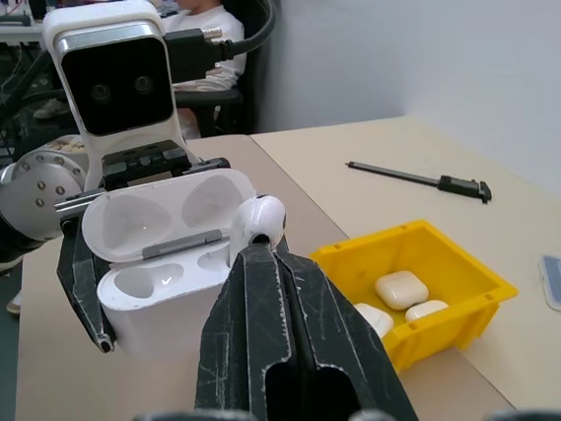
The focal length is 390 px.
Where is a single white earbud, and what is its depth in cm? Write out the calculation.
Pixel: (257, 222)
Edge pixels: (231, 229), (284, 229)
Apparent size = 284 - 231 = 53 px
Real size: about 1.7 cm
Distance from the camera = focal length * real size / apparent size = 390 * 1.7 / 53 = 12.5 cm
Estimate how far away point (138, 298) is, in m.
0.119
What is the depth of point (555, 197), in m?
0.616
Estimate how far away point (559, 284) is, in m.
0.441
